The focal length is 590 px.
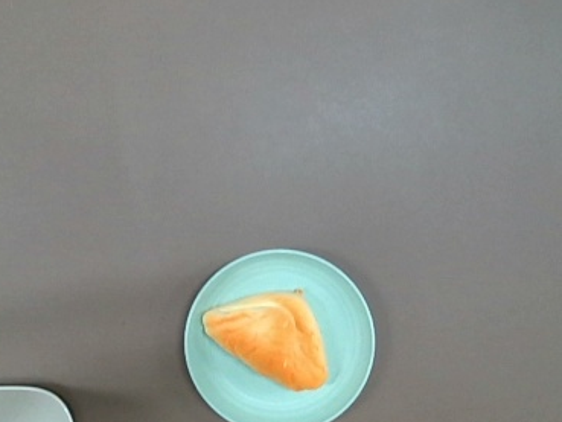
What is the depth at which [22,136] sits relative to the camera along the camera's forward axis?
61.1cm

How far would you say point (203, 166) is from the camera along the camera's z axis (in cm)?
62.1

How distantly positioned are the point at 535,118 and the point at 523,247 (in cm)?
13.8

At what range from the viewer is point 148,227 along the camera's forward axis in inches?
24.46

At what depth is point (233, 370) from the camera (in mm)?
628

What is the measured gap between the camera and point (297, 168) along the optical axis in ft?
2.05

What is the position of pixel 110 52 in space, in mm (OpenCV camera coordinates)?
(-179, -165, 612)

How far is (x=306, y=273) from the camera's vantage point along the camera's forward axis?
62.3cm

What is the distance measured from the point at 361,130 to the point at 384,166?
4.6 cm

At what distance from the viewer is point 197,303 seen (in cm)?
61.3

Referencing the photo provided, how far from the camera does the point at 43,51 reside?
1.998 feet

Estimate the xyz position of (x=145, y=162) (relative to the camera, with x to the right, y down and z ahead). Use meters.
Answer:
(-0.144, -0.051, 0.618)

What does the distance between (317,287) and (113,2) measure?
0.37 meters

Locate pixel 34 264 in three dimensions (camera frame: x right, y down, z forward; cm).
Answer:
(-26.6, 5.8, 61.8)

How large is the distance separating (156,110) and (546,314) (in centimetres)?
47.3

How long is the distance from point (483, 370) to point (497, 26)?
0.37 meters

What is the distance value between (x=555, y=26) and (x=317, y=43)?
24.9 cm

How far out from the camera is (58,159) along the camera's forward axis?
0.61 meters
